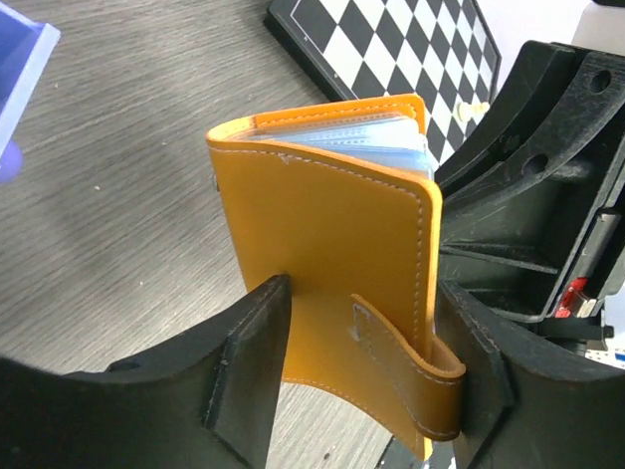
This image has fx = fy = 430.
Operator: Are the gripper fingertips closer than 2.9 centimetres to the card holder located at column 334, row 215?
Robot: No.
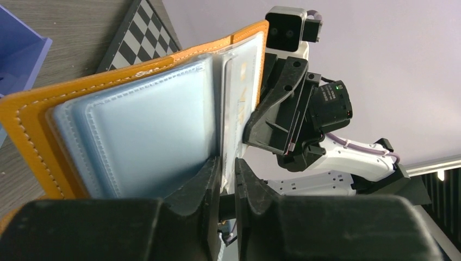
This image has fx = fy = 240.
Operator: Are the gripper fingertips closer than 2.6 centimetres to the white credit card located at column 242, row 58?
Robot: No.
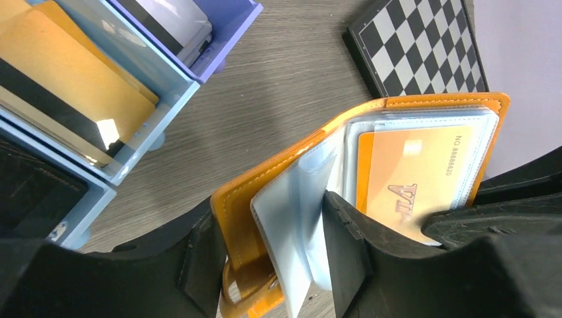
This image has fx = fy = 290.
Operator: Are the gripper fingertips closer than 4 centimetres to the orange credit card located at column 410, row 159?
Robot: No.
